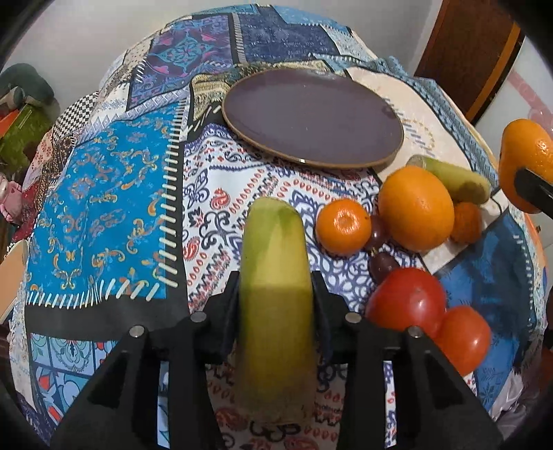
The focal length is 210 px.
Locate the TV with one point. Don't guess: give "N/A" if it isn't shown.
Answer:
N/A
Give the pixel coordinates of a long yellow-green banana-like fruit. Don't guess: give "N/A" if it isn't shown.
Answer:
[275, 294]
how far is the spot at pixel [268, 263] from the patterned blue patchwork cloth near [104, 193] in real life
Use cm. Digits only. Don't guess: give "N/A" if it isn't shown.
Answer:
16.8
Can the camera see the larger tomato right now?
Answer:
Yes.
